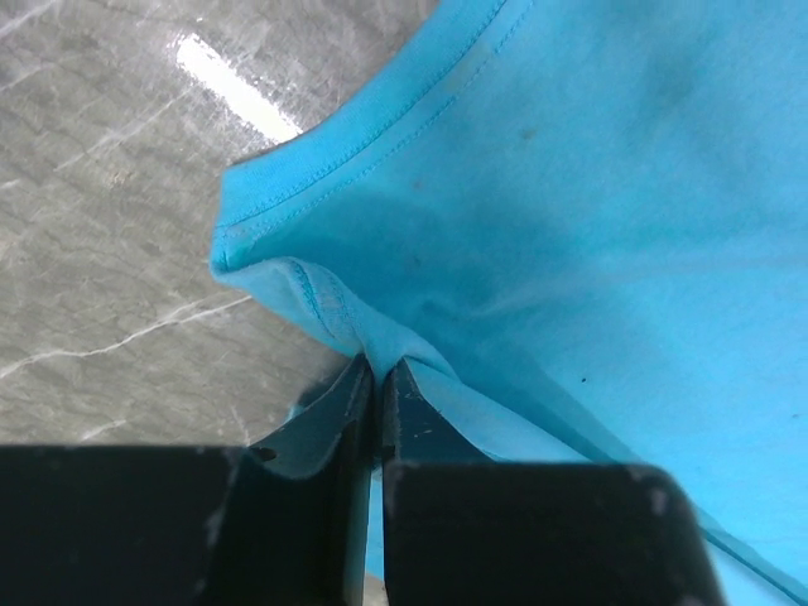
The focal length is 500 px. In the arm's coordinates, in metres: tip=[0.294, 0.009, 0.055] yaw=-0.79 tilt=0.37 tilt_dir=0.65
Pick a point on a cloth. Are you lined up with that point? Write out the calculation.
Cloth: at (553, 211)
Going straight down, the gripper lands at: (382, 302)
Gap right in the image ≈ 0.061 m
Gap up in the image ≈ 0.033 m
Image right, in the arm's axes = (cos(yaw), sin(yaw)) = (cos(-0.79), sin(-0.79)) = (0.704, -0.710)
Image up, in the arm's axes = (-sin(yaw), cos(yaw)) = (0.710, 0.704)
Move = gap right × image right + gap up × image up = 0.061 × (0.704, -0.710) + 0.033 × (0.710, 0.704) = (0.066, -0.020) m
New position = tip + move = (0.294, 0.009) + (0.066, -0.020) = (0.360, -0.011) m
Distance to move = √(0.066² + (-0.020)²) = 0.069 m
Lined up (within 0.02 m)? 0.069 ≥ 0.02, so no
